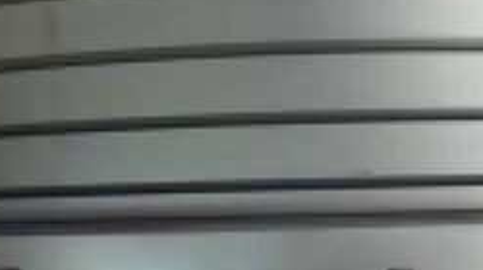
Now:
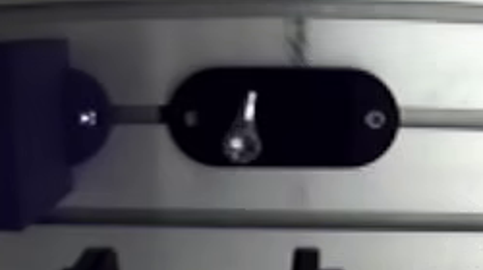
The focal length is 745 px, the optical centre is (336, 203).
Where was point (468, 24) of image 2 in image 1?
out of view
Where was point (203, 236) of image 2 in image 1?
out of view
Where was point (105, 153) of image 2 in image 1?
out of view
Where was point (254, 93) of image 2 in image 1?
out of view
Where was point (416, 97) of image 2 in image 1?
out of view
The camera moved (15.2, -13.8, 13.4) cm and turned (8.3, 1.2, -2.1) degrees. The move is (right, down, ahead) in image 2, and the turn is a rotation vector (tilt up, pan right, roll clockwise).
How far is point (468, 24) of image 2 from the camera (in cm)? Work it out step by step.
Match in image 1: out of view, so can't triangulate
Depth ≈ 33.2 cm
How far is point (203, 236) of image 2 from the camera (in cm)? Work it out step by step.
Match in image 1: out of view, so can't triangulate
Depth ≈ 35.4 cm
